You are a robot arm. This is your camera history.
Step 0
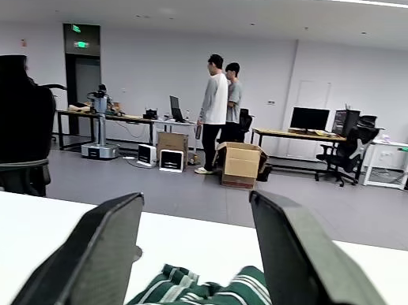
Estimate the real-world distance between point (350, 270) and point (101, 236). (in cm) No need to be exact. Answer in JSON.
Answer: {"answer_cm": 6}
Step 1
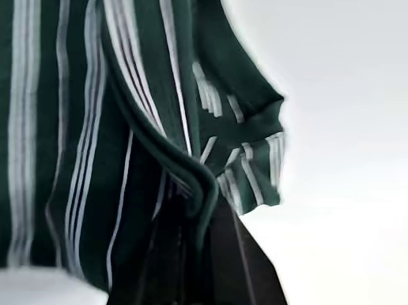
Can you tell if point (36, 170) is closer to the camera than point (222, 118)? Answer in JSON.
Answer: {"answer": true}
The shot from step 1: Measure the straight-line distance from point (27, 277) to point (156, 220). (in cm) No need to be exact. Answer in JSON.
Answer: {"answer_cm": 12}
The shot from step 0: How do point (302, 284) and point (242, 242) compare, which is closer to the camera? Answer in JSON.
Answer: {"answer": "point (302, 284)"}
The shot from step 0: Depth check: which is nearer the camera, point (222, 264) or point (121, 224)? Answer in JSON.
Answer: {"answer": "point (121, 224)"}
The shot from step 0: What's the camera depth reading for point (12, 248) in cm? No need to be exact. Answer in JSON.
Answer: {"answer_cm": 33}
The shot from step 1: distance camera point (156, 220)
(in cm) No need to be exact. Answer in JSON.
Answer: {"answer_cm": 7}
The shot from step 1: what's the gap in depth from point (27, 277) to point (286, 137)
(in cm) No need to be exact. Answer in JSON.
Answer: {"answer_cm": 5}
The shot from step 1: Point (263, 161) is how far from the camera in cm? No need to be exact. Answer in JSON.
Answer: {"answer_cm": 16}
